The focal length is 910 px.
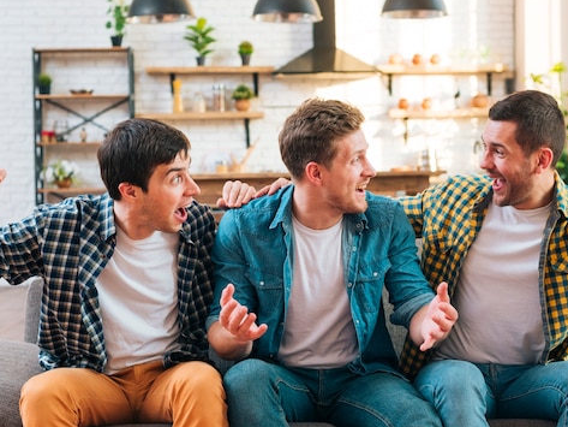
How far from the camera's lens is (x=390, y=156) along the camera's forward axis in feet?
28.4

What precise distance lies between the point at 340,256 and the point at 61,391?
0.75 meters

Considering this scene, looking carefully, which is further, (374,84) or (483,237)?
(374,84)

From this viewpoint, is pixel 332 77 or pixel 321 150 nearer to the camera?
pixel 321 150

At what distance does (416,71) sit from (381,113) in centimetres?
52

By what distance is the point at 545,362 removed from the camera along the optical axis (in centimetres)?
230

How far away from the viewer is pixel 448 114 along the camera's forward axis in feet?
27.7

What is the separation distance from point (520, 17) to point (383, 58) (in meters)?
1.32

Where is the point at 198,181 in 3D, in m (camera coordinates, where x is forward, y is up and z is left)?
(7.29, 0.26, 0.68)

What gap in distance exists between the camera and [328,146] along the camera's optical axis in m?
2.33

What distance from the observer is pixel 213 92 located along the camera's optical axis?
8501 mm

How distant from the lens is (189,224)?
2374mm

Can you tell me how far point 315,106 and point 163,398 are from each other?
83 cm

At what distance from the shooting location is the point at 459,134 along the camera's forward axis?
28.3ft

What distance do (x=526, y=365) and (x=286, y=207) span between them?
0.74 meters

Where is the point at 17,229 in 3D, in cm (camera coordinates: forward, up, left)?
(230, -4, 66)

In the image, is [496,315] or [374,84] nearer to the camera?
[496,315]

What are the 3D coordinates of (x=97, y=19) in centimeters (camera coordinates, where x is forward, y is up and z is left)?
(851, 178, 172)

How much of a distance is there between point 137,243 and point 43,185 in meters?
6.29

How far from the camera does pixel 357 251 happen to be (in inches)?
91.6

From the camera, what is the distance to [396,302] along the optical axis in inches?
92.0
